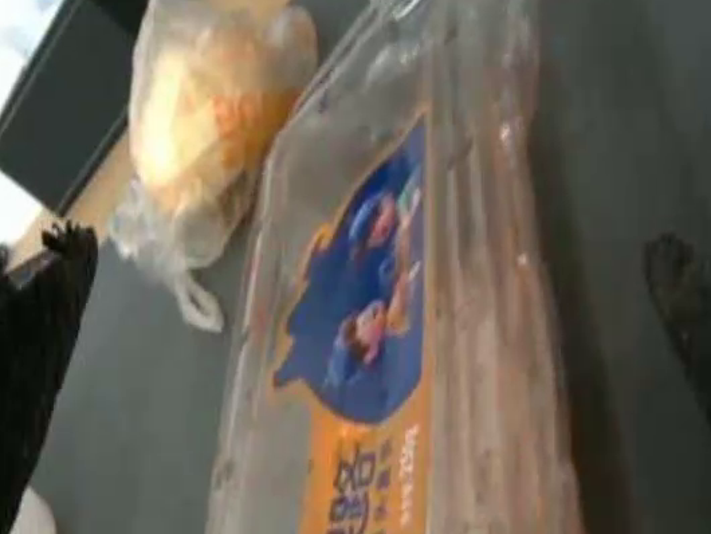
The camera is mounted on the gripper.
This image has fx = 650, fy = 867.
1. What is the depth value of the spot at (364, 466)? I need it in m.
~0.159 m
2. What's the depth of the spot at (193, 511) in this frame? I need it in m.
~0.249 m
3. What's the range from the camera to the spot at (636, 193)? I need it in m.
~0.163 m
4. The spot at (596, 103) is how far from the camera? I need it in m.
~0.184 m
